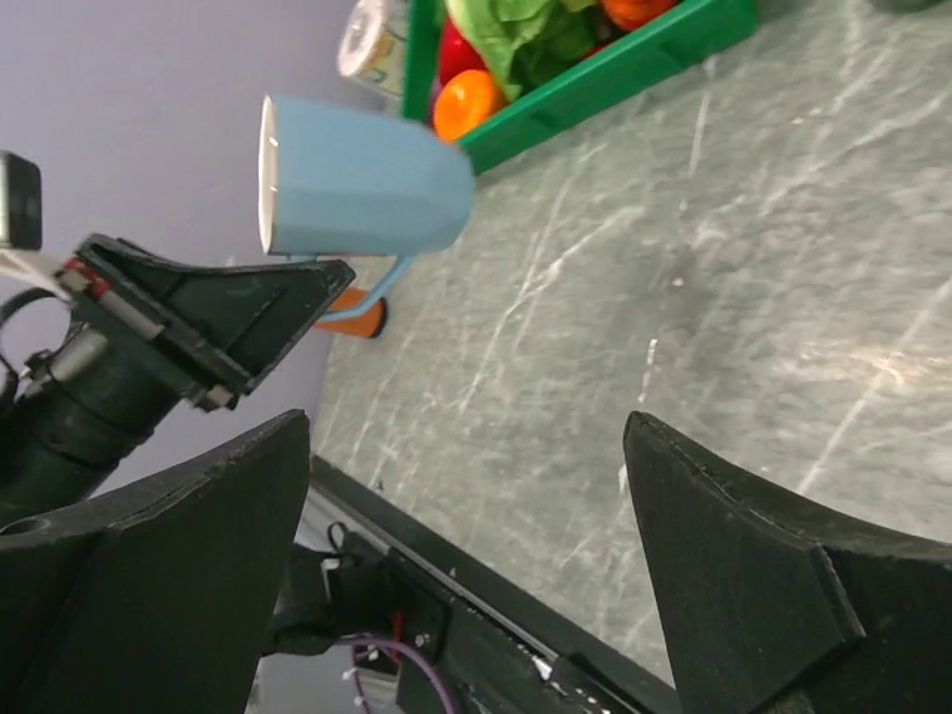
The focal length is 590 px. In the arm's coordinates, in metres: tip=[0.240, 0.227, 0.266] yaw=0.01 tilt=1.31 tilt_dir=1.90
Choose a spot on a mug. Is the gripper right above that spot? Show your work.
Mug: pixel (354, 182)
Spot straight below the gripper: (849, 476)
Error right in the image ≈ -0.121 m
Error up in the image ≈ 0.139 m
Image right, in the arm's axes = (cos(yaw), sin(yaw)) = (cos(0.01), sin(0.01)) = (1.000, 0.010)
Image up, in the arm's axes = (-sin(yaw), cos(yaw)) = (-0.010, 1.000)
Move = error right · image right + error up · image up = -0.121 · (1.000, 0.010) + 0.139 · (-0.010, 1.000) = (-0.122, 0.138) m
New position = tip + move = (0.240, 0.227) + (-0.122, 0.138) = (0.118, 0.365) m
Distance to move = √((-0.122)² + 0.138²) = 0.184 m
Lined up (within 0.02 m)? 0.184 ≥ 0.02, so no
